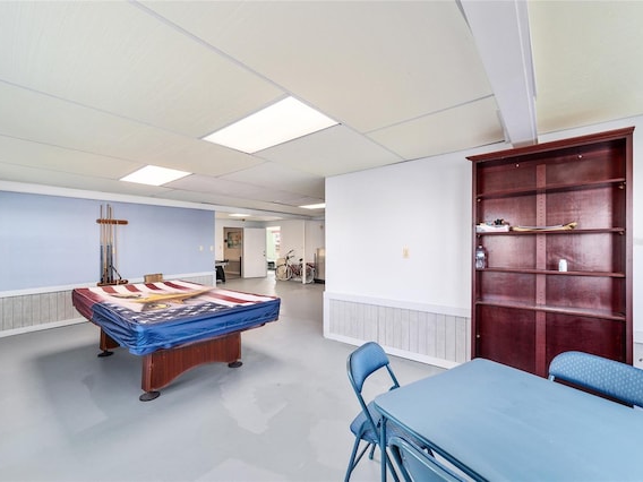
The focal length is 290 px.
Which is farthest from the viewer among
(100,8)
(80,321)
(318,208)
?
(318,208)

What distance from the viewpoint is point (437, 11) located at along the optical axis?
126cm

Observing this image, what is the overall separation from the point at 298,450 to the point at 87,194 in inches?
215

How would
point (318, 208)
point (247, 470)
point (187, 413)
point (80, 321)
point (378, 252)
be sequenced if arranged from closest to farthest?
point (247, 470) < point (187, 413) < point (378, 252) < point (80, 321) < point (318, 208)

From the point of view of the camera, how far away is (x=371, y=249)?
3826 millimetres

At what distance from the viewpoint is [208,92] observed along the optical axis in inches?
72.2

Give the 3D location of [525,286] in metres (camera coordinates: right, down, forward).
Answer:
(1.93, 0.43, 2.79)

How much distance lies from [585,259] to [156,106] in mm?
3657

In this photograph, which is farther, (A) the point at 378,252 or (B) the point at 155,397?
(A) the point at 378,252

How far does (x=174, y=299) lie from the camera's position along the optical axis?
342 cm

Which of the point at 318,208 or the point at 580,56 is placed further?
the point at 318,208

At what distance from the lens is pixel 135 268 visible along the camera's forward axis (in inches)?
220

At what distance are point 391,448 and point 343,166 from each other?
10.2 ft

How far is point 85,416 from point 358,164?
3.64 meters

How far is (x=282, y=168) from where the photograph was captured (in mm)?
3667

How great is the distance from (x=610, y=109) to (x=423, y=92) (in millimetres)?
1549

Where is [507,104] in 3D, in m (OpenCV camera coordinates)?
(1.17, -0.86, 1.86)

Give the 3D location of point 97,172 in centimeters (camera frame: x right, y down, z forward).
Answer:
(-302, -93, 373)

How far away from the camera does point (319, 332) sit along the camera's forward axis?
14.9 feet

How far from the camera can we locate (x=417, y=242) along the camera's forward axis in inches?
135

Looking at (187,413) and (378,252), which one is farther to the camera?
(378,252)

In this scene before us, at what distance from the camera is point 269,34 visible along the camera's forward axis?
1.35 metres

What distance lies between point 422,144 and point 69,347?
5.11m
